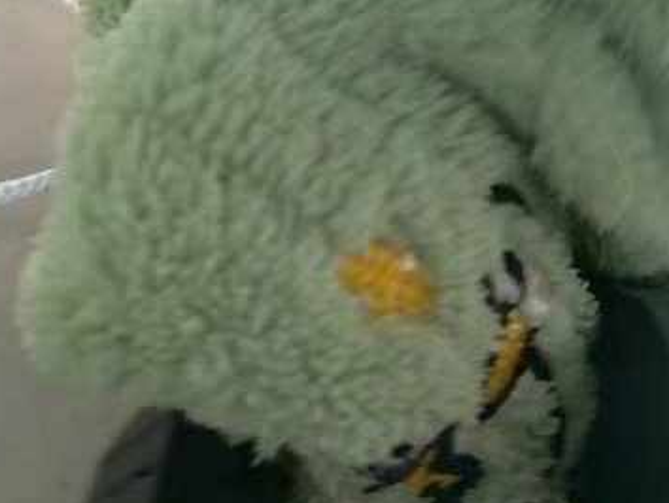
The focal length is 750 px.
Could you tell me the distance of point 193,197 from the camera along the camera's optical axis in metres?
0.06

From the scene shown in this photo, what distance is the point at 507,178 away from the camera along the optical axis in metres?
0.06

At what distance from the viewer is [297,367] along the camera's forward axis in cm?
5.9

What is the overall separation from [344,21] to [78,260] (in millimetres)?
30

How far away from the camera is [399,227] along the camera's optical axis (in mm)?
59

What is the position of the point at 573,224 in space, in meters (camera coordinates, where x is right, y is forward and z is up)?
(0.022, 0.068, 0.003)

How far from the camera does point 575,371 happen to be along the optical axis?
0.07 m

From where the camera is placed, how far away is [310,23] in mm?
60

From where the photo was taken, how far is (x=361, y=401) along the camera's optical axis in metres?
0.06

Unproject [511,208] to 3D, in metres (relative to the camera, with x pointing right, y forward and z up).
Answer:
(0.016, 0.068, 0.004)

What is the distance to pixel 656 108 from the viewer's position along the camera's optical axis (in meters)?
0.06

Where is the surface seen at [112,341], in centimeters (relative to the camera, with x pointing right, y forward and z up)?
(-1.7, 5.9, -0.7)

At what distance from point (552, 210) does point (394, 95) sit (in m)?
0.02

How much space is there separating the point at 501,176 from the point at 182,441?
0.04 metres

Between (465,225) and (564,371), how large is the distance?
0.02 metres

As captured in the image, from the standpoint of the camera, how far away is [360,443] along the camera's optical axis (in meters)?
0.06
